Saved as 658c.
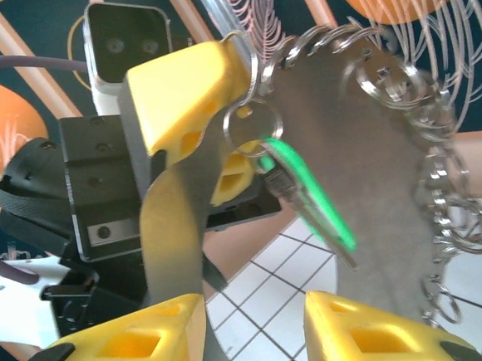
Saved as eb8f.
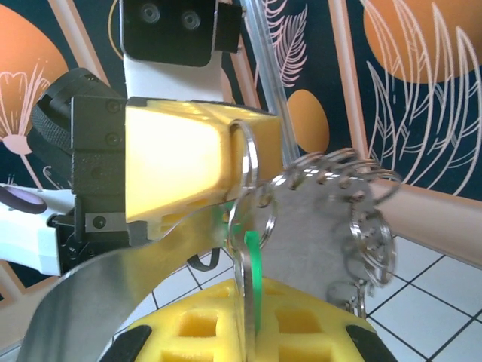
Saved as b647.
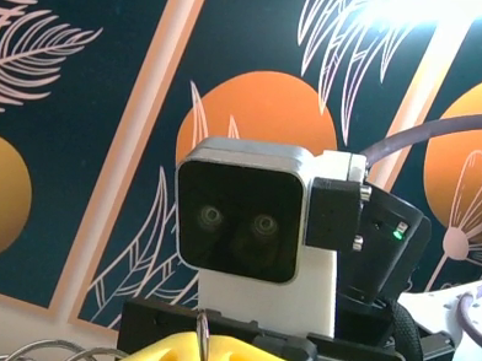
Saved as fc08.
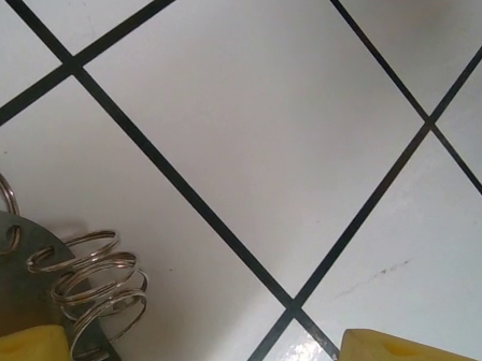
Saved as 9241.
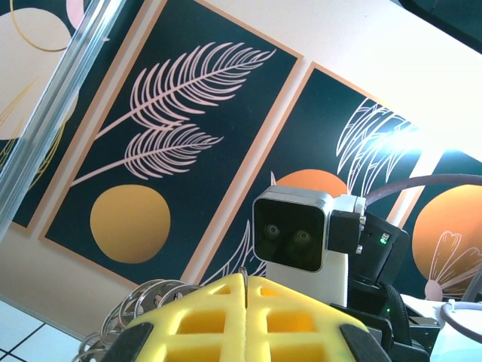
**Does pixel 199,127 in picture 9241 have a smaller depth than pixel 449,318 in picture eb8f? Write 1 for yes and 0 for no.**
0

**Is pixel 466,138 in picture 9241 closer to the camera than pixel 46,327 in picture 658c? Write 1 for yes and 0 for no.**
0

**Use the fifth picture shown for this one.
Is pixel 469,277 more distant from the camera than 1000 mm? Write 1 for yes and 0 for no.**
0

